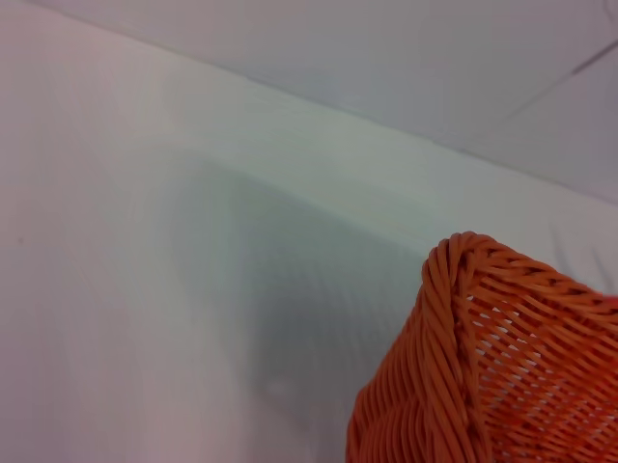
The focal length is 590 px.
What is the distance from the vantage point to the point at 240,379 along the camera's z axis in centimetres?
28.0

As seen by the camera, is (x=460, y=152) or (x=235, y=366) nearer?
(x=235, y=366)

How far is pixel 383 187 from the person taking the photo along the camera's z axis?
43.6cm

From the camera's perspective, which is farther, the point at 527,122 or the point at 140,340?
the point at 527,122

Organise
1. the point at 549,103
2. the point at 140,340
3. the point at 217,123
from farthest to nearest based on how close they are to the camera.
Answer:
the point at 549,103 → the point at 217,123 → the point at 140,340

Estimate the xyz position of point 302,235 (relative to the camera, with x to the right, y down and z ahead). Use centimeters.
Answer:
(0.0, 0.1, 35.5)

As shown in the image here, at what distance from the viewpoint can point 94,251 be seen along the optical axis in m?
0.26

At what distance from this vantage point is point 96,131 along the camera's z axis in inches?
11.61

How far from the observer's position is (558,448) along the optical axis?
0.32m

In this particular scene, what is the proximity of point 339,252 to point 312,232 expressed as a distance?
22mm

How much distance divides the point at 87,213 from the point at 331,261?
14.9 cm

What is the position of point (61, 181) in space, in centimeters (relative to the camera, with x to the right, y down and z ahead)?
(-11.0, -2.4, 27.0)

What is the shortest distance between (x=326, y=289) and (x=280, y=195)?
0.212 feet

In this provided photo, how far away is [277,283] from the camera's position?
12.76 inches

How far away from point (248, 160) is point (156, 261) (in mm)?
102

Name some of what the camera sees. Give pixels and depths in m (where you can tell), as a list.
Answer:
- tabletop (146,288): 0.271 m
- basket (463,367)

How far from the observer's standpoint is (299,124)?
407 millimetres

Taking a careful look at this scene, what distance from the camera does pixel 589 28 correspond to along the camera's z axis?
1.368 ft
